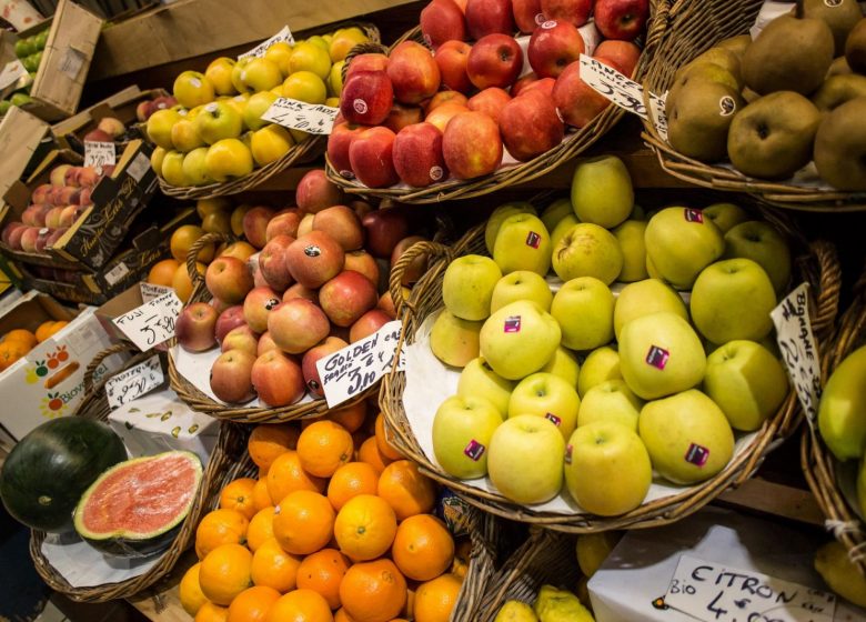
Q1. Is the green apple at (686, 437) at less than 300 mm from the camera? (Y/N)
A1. N

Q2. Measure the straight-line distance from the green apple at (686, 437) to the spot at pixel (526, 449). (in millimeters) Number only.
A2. 129

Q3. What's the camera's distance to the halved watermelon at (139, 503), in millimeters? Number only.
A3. 1034

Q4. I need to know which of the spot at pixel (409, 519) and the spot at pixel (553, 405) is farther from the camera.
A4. spot at pixel (409, 519)

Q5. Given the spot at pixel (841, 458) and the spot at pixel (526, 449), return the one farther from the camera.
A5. spot at pixel (526, 449)

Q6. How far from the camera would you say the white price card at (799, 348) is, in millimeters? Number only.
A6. 553

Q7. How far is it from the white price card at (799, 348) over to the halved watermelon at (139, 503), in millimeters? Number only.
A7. 872

